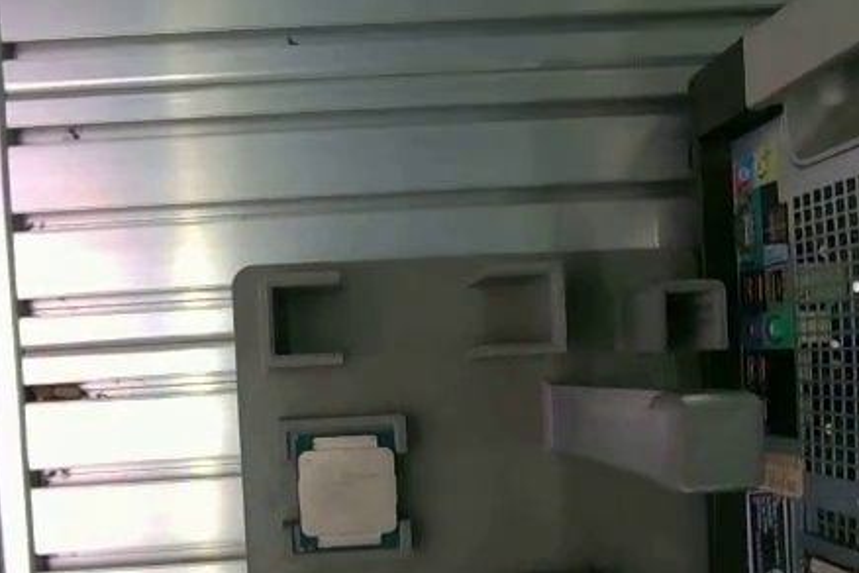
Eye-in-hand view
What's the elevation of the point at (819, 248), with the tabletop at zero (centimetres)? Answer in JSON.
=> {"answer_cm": 7}
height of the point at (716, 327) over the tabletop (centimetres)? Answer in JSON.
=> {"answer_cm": 4}
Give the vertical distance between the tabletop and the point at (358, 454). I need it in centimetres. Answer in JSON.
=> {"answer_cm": 2}
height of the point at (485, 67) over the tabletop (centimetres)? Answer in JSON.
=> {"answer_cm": 0}
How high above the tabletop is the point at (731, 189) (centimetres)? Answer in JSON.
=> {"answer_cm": 2}
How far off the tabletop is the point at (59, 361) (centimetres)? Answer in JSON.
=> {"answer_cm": 0}
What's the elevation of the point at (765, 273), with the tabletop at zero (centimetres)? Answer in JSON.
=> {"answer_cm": 4}
